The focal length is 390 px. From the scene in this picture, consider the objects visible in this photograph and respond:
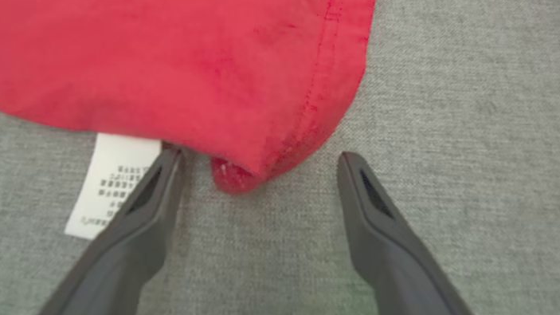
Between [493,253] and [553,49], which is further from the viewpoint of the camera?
[553,49]

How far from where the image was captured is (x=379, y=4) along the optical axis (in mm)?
145

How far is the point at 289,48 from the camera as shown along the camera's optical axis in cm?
12.4

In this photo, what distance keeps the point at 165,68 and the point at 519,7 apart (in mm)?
136

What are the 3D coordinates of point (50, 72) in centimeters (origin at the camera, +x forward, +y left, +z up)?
(12.3, 7.5, 2.7)

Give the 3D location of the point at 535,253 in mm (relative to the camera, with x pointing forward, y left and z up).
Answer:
(113, -69, -26)

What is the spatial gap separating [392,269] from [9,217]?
0.101 meters

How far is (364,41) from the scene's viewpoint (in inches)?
5.26

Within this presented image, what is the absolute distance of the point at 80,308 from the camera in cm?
6.6

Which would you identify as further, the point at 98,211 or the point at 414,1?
the point at 414,1

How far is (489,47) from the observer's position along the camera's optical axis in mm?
140

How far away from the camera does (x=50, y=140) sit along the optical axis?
0.389 feet

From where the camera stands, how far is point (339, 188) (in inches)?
4.20

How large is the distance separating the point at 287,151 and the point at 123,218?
0.048 meters

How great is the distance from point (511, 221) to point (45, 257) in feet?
0.417

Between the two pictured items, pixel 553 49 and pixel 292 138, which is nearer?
pixel 292 138

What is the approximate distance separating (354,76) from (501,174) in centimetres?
5.2

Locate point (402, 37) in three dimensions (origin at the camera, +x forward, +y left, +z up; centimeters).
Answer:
(13.9, -4.4, 4.3)

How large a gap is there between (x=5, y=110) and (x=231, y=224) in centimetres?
8.2

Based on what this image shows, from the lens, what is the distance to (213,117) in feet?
0.375

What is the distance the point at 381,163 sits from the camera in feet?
0.392
